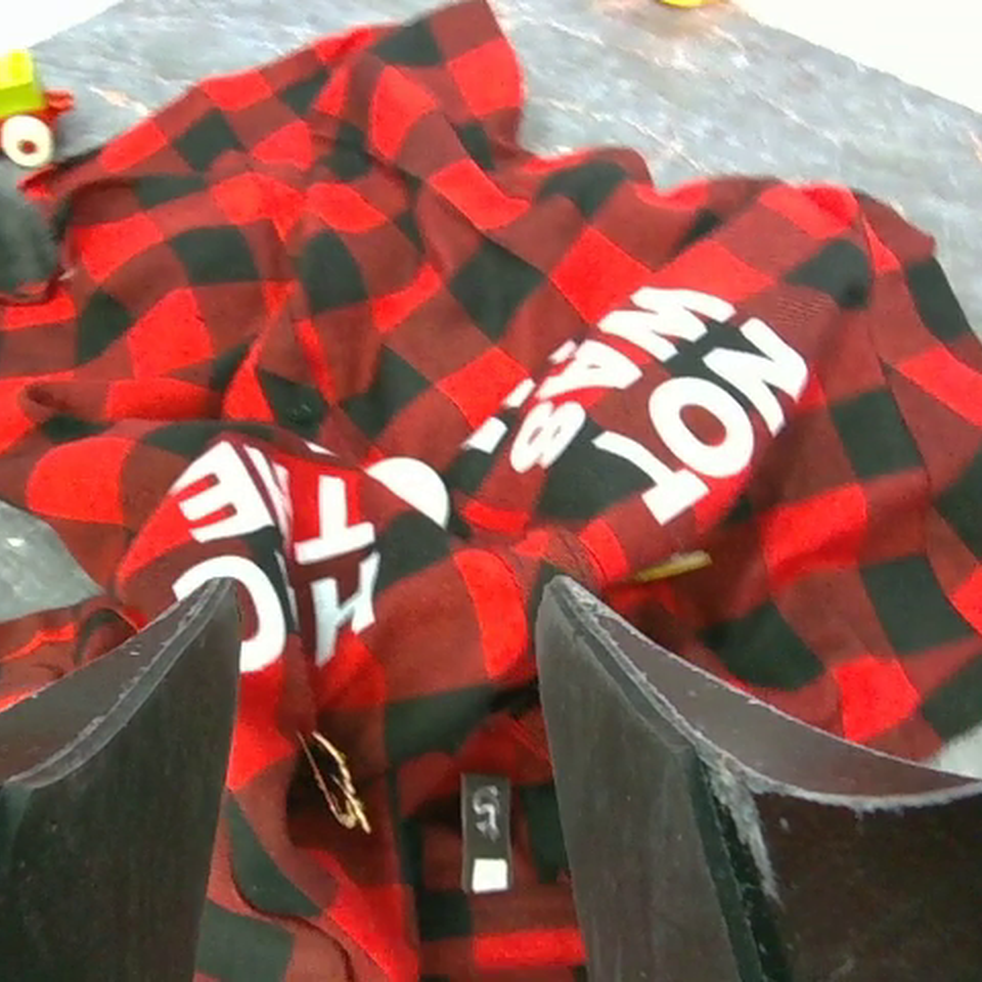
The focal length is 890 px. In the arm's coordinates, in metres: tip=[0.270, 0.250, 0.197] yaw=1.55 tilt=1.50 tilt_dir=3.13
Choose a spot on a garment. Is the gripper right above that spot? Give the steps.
Garment: pixel (410, 369)
Spot straight below the gripper: (437, 848)
Error right in the picture ≈ -0.006 m
Error up in the picture ≈ 0.202 m
Picture right, in the arm's axes = (cos(yaw), sin(yaw)) = (cos(1.55), sin(1.55)) = (0.021, 1.000)
Picture up, in the arm's axes = (-sin(yaw), cos(yaw)) = (-1.000, 0.021)
Move = error right × picture right + error up × picture up = -0.006 × (0.021, 1.000) + 0.202 × (-1.000, 0.021) = (-0.202, -0.002) m
Target = tip + move = (0.270, 0.250) + (-0.202, -0.002) = (0.068, 0.248) m
Distance to move = √((-0.202)² + (-0.002)²) = 0.202 m
Lined up (within 0.02 m)? 0.202 ≥ 0.02, so no
